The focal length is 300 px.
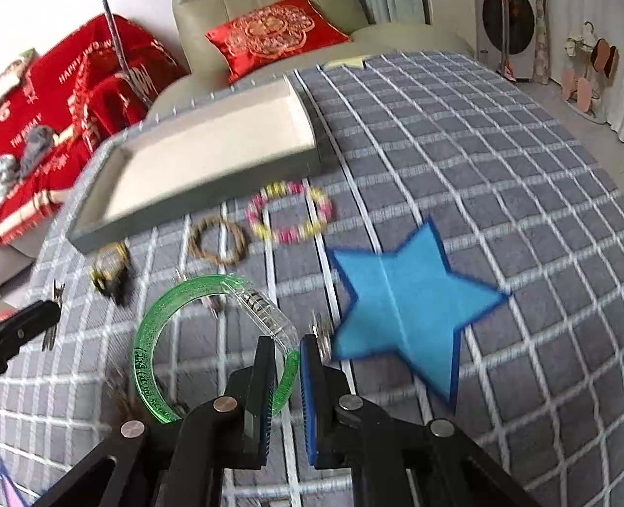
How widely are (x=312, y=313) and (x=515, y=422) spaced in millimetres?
148

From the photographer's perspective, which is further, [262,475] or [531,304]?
[531,304]

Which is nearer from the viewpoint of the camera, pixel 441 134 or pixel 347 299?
pixel 347 299

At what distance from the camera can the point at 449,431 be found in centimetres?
5.9

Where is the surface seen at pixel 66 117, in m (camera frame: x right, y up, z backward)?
(-1.277, 0.762, -1.085)

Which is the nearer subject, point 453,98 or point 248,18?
point 453,98

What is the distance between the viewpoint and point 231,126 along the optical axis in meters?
0.37

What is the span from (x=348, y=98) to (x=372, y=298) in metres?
0.29

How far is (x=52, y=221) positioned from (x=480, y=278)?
4.770ft

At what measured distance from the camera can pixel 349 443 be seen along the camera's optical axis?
2.41 inches

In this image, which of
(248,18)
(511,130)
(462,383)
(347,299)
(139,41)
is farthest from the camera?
(139,41)

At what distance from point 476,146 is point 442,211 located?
11.0 centimetres

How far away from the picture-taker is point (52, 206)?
86.9cm

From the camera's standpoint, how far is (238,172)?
0.25 metres

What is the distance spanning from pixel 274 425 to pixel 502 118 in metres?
0.39

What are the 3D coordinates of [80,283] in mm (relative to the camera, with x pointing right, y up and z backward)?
(-255, -30, -259)

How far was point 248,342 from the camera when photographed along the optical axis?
18.8 cm

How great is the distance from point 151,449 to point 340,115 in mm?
360

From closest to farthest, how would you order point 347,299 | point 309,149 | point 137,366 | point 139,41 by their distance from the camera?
point 137,366
point 347,299
point 309,149
point 139,41

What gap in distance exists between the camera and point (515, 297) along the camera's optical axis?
168 millimetres

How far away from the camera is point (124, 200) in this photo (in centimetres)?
32.3

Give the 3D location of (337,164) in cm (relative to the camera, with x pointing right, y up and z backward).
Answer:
(2.5, 8.5, -27.7)

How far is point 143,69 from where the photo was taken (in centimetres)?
97.2
